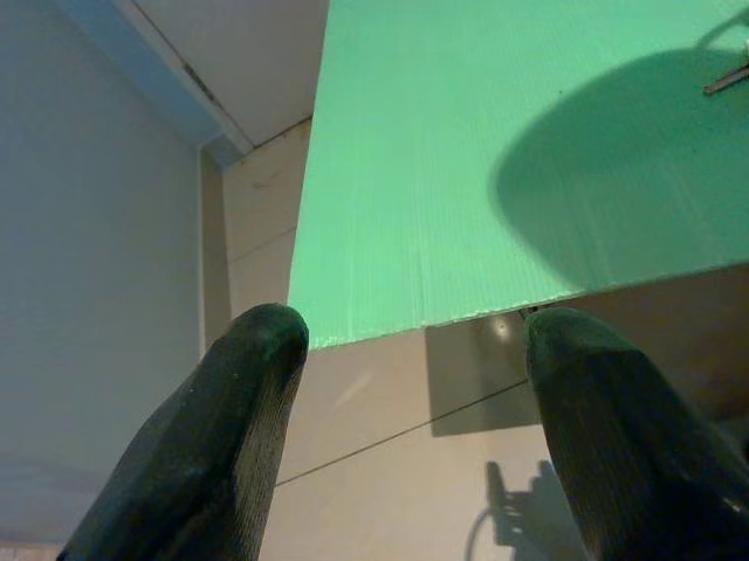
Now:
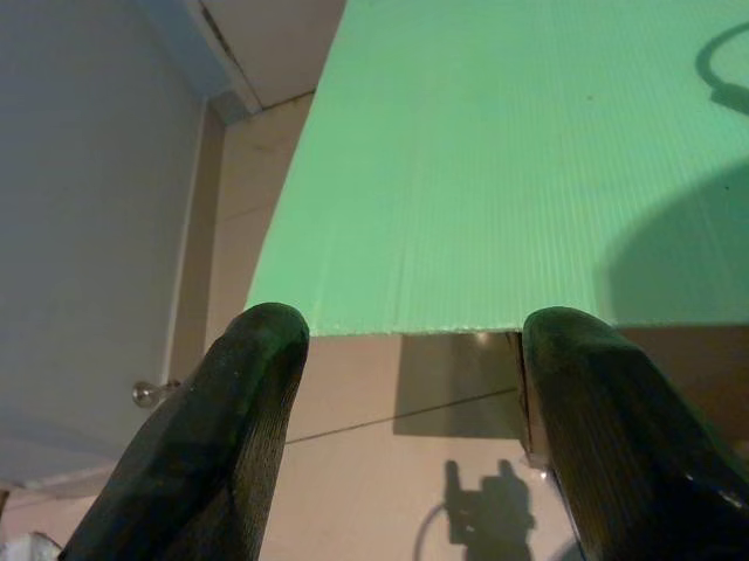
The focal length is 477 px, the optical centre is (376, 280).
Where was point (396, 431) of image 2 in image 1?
[435, 433]
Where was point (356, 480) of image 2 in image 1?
[405, 487]
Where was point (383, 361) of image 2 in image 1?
[411, 368]
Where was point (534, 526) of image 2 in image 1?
hidden
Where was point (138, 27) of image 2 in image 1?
[127, 92]
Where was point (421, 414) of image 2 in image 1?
[457, 412]
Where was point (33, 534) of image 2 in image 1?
out of view
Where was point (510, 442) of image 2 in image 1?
hidden
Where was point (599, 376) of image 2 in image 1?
on the gripper
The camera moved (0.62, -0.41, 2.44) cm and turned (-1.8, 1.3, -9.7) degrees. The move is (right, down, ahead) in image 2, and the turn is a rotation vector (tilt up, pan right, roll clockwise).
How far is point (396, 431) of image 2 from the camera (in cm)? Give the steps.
In image 1: (435, 433)
Lens distortion: small
Without the rotation = (435, 433) rotated by (1.8, -1.3, 9.7) degrees = (399, 423)
Parallax in y = 423 − 431 = -8 px, too small to triangulate
Depth ≈ 70.8 cm
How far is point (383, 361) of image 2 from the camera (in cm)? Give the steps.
In image 1: (411, 368)
Lens distortion: small
Without the rotation = (411, 368) rotated by (1.8, -1.3, 9.7) degrees = (386, 356)
Parallax in y = 356 − 361 = -5 px, too small to triangulate
Depth ≈ 77.1 cm
